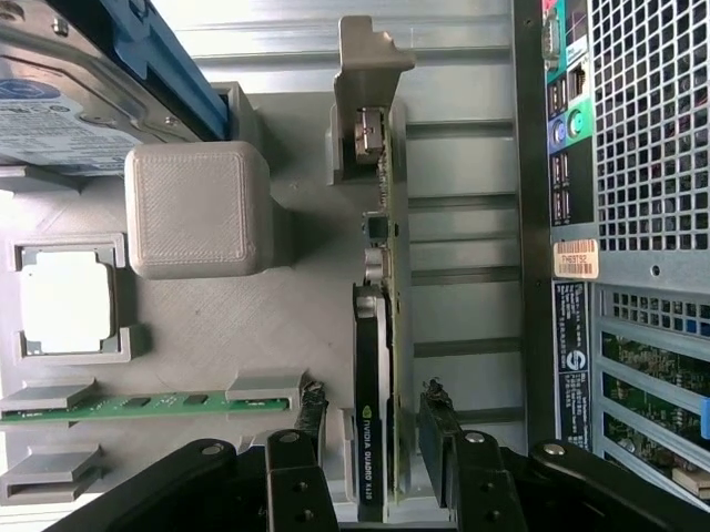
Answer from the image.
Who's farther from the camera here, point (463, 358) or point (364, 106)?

Point (463, 358).

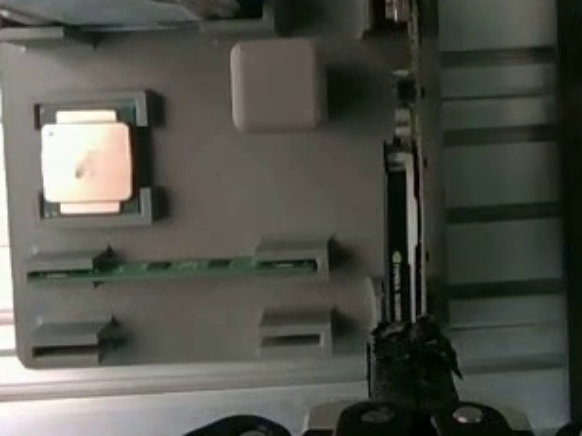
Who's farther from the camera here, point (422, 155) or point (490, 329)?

Point (490, 329).

